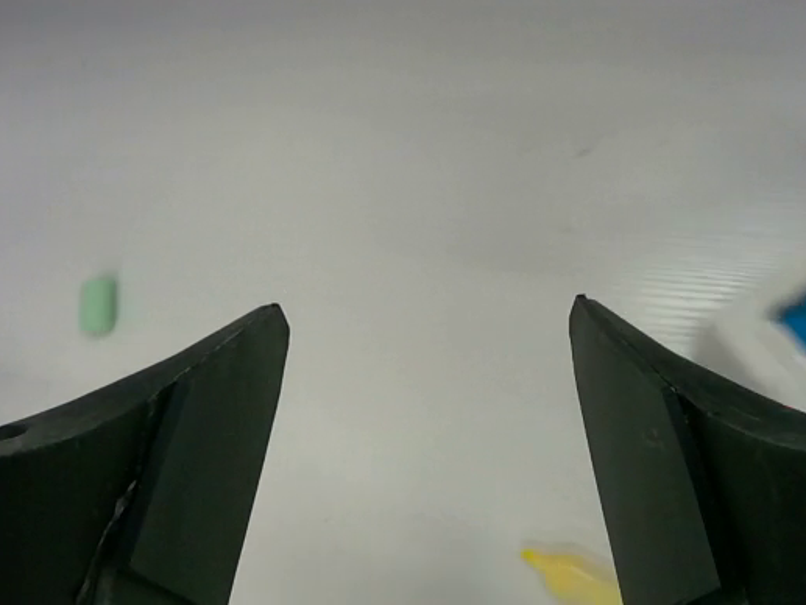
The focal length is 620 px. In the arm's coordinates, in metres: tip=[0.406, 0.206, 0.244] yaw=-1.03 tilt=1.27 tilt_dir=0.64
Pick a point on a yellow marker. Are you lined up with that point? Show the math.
Yellow marker: at (571, 574)
Spot straight below the gripper: (565, 405)
Gap right in the picture ~ -0.003 m
Gap up in the picture ~ -0.083 m
Picture right, in the arm's axes = (cos(yaw), sin(yaw)) = (cos(-1.03), sin(-1.03)) = (0.515, -0.857)
Picture up, in the arm's axes = (-sin(yaw), cos(yaw)) = (0.857, 0.515)
Move = gap right * picture right + gap up * picture up = -0.003 * (0.515, -0.857) + (-0.083) * (0.857, 0.515) = (-0.073, -0.040) m
Target = tip + move = (0.406, 0.206) + (-0.073, -0.040) = (0.333, 0.166) m
Distance to move = sqrt((-0.073)**2 + (-0.040)**2) = 0.083 m
Lined up (within 0.02 m)? 0.083 >= 0.02, so no
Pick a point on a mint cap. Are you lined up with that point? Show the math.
Mint cap: at (97, 306)
Spot straight below the gripper: (565, 405)
Gap right in the picture ~ -0.341 m
Gap up in the picture ~ 0.086 m
Picture right, in the arm's axes = (cos(yaw), sin(yaw)) = (cos(-1.03), sin(-1.03)) = (0.515, -0.857)
Picture up, in the arm's axes = (-sin(yaw), cos(yaw)) = (0.857, 0.515)
Move = gap right * picture right + gap up * picture up = -0.341 * (0.515, -0.857) + 0.086 * (0.857, 0.515) = (-0.102, 0.337) m
Target = tip + move = (0.406, 0.206) + (-0.102, 0.337) = (0.304, 0.543) m
Distance to move = sqrt((-0.102)**2 + 0.337**2) = 0.352 m
Lined up (within 0.02 m)? 0.352 >= 0.02, so no
